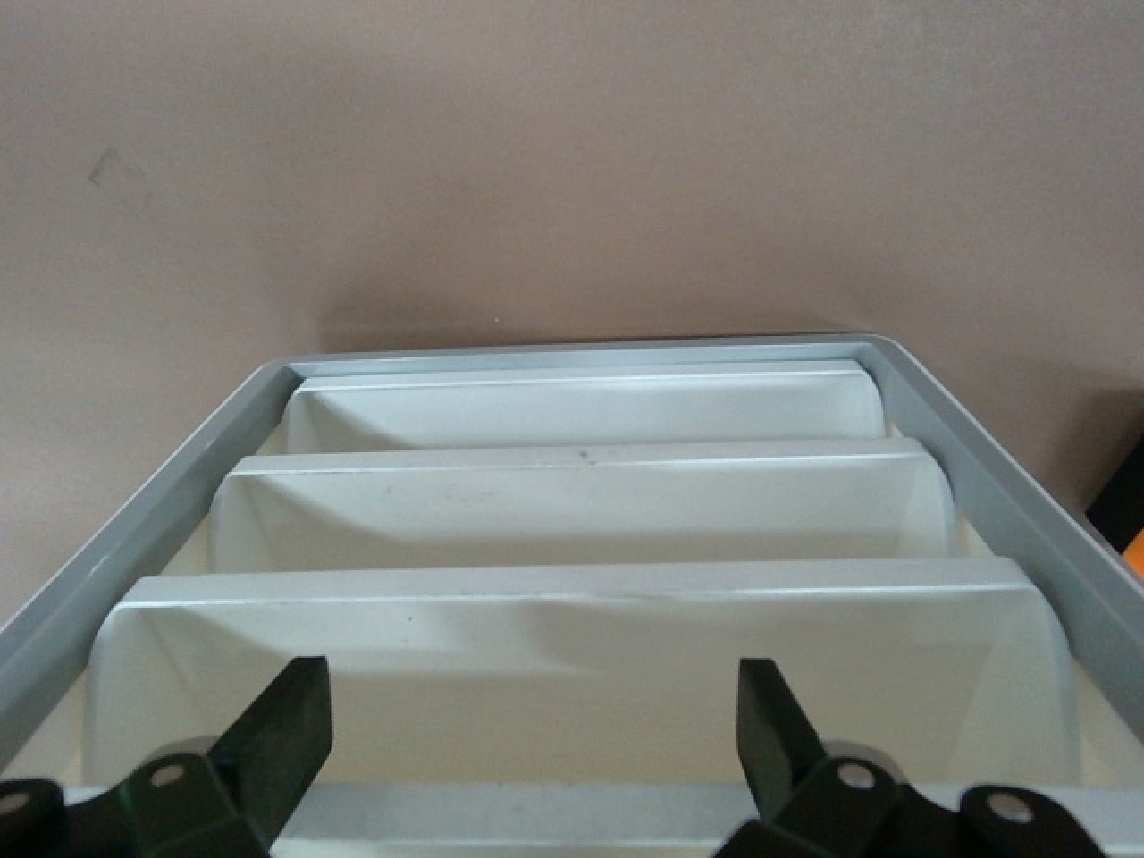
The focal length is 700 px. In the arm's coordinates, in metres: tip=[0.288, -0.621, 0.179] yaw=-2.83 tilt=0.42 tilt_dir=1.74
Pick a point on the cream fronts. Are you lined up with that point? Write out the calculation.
Cream fronts: pixel (572, 617)
Going straight down, the gripper lands at: (534, 698)
Offset right in the image ≈ 0.008 m
Offset up in the image ≈ 0.001 m
Image right, in the arm's axes = (cos(yaw), sin(yaw)) = (cos(-2.83), sin(-2.83)) = (-0.952, -0.307)
Image up, in the arm's axes = (-sin(yaw), cos(yaw)) = (0.307, -0.952)
Move = offset right × image right + offset up × image up = 0.008 × (-0.952, -0.307) + 0.001 × (0.307, -0.952) = (-0.007, -0.003) m
Goal = tip + move = (0.288, -0.621) + (-0.007, -0.003) = (0.281, -0.624) m
Distance to move = √((-0.007)² + (-0.003)²) = 0.008 m
Lined up (within 0.02 m)? 0.008 < 0.02, so yes
